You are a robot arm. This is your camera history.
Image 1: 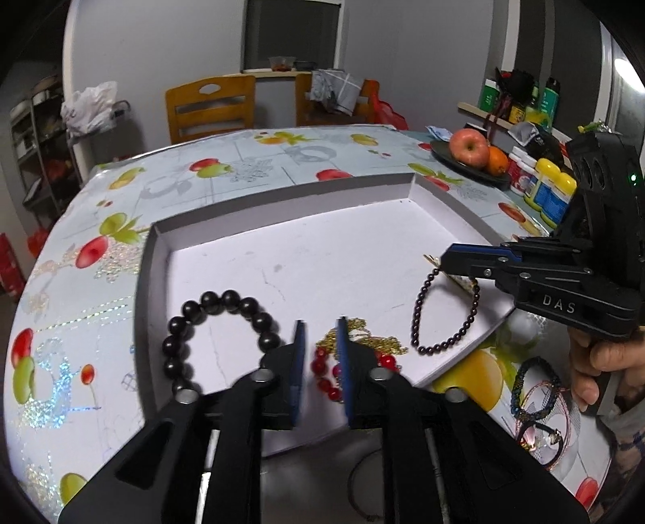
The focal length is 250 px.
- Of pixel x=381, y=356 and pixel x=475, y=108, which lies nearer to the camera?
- Pixel x=381, y=356.
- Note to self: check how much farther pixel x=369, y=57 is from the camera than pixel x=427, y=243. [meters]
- 0.762 m.
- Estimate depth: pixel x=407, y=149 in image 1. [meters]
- 0.478 m.
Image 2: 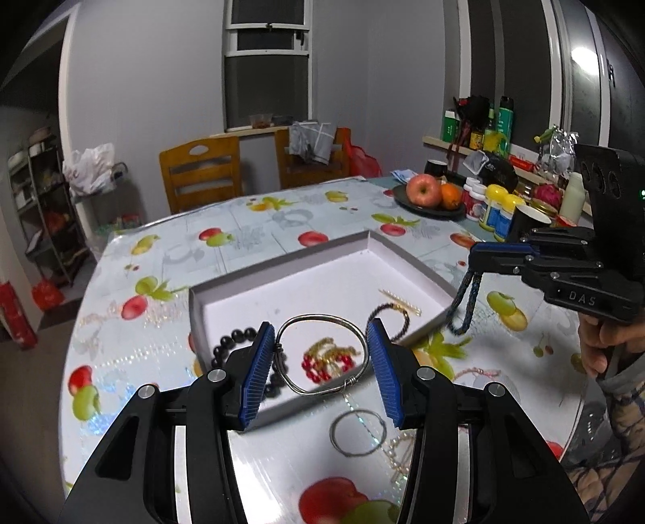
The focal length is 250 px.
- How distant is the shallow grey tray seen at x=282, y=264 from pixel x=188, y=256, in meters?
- 0.203 m.
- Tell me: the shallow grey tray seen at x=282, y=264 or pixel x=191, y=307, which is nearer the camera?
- Pixel x=191, y=307.
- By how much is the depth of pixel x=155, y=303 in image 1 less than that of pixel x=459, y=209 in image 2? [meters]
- 0.410 m.
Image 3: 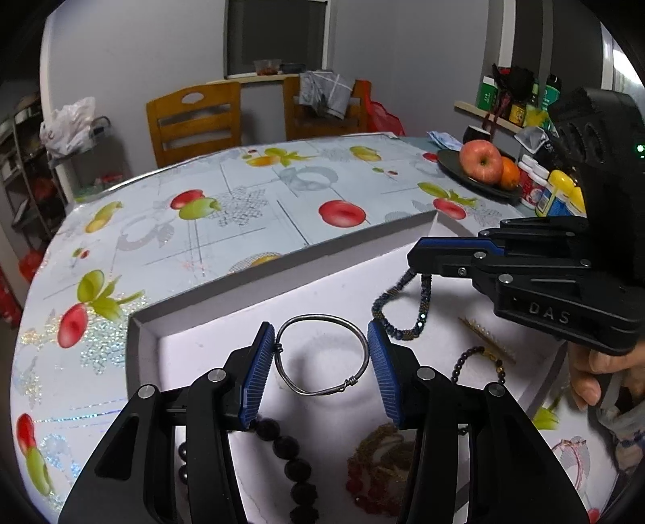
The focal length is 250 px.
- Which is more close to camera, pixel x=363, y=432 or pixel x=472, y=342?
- Pixel x=363, y=432.
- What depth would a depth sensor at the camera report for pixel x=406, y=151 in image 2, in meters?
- 1.201 m.
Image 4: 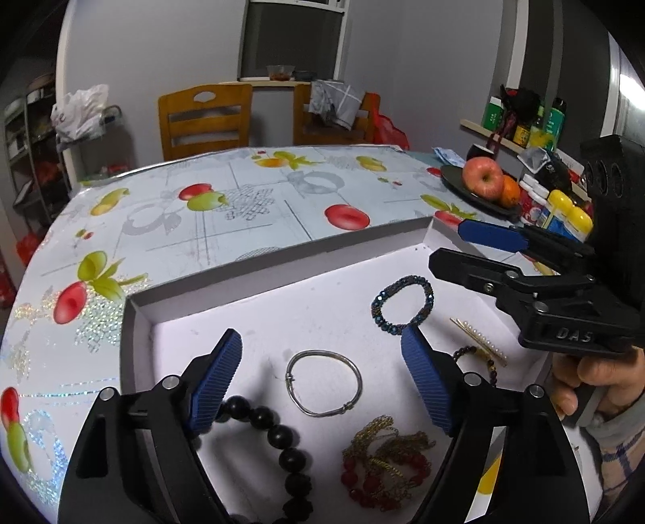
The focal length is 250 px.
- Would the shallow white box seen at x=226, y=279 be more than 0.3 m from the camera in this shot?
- No.
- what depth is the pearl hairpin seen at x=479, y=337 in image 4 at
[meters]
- 0.178 m.
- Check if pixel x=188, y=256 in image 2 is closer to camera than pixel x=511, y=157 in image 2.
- Yes.
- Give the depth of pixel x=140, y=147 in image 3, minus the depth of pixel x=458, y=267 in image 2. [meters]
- 0.443 m.
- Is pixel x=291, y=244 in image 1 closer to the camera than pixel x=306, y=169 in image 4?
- Yes.
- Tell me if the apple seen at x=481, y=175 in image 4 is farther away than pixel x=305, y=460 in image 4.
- Yes.
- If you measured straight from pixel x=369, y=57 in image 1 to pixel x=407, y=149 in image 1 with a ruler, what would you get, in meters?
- 1.052 m.
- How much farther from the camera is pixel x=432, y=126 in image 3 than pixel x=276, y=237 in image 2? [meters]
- 0.505 m.
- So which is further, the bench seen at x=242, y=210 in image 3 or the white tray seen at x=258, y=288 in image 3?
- The bench.
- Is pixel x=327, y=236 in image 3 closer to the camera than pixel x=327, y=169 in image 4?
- Yes.
